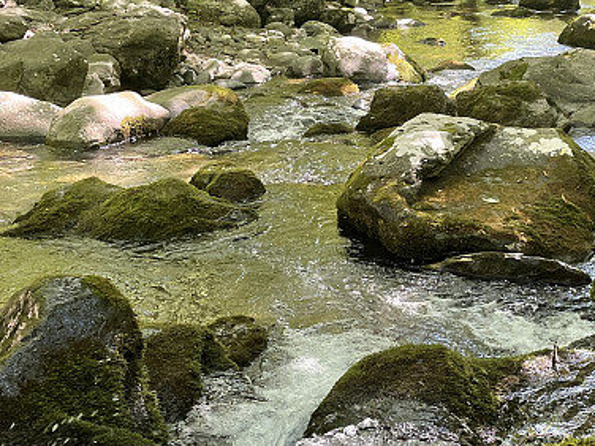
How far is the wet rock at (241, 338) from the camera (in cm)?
457.4
